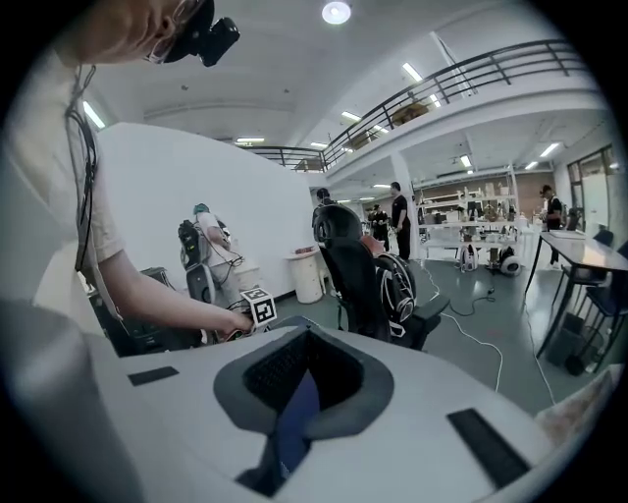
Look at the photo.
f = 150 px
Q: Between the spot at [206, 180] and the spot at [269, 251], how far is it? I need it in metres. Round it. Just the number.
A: 1.3
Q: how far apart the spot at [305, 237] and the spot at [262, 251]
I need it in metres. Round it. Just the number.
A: 0.8
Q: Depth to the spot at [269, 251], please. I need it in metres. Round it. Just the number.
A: 2.1
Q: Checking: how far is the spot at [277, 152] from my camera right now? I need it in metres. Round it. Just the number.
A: 3.9
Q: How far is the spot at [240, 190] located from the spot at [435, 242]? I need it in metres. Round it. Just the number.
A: 3.8
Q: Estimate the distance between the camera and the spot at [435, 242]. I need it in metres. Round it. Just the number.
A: 2.6
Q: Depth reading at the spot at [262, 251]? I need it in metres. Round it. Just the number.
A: 2.1
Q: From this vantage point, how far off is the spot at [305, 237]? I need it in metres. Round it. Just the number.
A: 2.5
